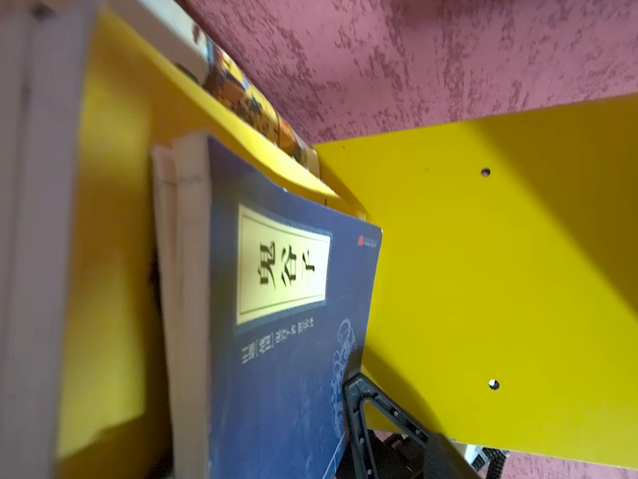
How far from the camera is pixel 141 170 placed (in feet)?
0.249

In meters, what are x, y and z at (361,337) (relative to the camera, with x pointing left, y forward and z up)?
(-0.028, 0.232, -0.062)

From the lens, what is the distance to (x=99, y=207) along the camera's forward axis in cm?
6.8

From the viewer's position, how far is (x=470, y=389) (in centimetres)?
21.6

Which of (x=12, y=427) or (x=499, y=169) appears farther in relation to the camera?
(x=499, y=169)

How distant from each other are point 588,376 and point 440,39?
24.1 centimetres

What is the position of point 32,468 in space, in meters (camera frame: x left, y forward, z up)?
(0.052, 0.060, -0.039)

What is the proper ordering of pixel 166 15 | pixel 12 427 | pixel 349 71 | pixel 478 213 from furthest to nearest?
1. pixel 349 71
2. pixel 478 213
3. pixel 166 15
4. pixel 12 427

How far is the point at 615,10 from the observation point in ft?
0.829

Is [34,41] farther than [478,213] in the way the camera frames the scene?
No

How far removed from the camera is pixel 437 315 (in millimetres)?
229

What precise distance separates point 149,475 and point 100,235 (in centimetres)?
5.2

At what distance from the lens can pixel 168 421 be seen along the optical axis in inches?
3.24

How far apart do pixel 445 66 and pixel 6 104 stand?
316mm

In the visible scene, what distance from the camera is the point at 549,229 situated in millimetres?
215

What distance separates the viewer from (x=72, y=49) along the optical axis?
0.226 feet

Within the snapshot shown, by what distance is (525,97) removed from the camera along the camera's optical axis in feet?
1.162

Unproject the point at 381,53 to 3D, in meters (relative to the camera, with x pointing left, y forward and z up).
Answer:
(-0.051, 0.297, 0.143)

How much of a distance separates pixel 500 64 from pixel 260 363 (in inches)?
12.66

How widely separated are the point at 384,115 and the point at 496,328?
0.254 metres

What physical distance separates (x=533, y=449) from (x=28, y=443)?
0.798ft

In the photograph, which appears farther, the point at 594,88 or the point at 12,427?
the point at 594,88

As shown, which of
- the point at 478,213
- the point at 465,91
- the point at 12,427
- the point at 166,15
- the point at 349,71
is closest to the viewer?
the point at 12,427
